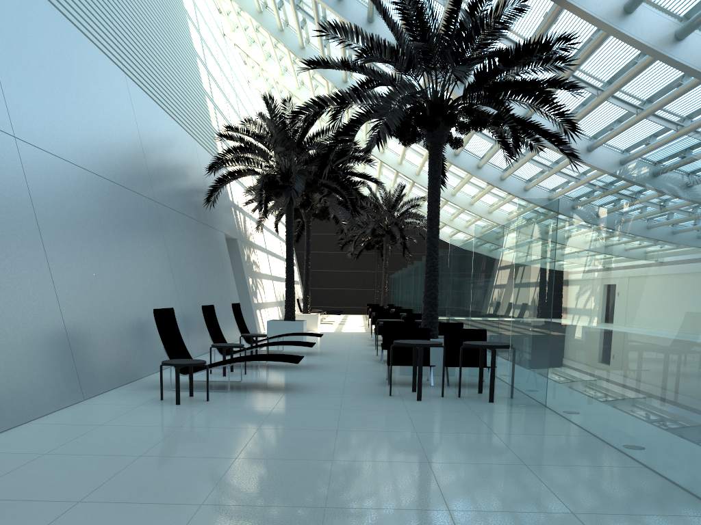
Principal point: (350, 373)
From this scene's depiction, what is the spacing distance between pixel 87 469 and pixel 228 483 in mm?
1206

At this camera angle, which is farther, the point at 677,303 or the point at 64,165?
the point at 64,165

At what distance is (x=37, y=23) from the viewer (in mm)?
8412

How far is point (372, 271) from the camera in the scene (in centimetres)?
4088

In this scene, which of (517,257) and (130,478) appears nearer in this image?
(130,478)

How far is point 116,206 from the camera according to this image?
10.00m

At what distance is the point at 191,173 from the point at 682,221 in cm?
1361

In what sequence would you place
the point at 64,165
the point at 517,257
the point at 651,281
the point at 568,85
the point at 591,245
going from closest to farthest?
the point at 651,281
the point at 591,245
the point at 517,257
the point at 64,165
the point at 568,85

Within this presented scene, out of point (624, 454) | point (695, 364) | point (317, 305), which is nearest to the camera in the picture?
point (695, 364)

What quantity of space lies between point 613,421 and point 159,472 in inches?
164

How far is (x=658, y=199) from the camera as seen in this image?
4962 mm

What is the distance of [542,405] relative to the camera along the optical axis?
7799mm

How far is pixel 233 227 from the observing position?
787 inches

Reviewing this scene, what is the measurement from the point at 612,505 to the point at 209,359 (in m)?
9.72

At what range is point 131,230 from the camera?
10.5 m

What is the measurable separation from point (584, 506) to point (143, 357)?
7.73m

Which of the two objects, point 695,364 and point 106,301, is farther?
point 106,301

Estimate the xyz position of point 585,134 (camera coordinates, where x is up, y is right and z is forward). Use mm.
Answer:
(6382, 6268, 15908)

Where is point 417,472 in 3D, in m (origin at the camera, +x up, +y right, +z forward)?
(-0.80, 0.54, 4.79)

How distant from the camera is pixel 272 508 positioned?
3.92m

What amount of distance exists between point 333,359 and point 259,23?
15.0m

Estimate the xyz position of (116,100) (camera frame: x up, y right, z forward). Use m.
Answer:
(5.06, -4.33, 11.05)

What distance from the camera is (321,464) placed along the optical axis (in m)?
4.96
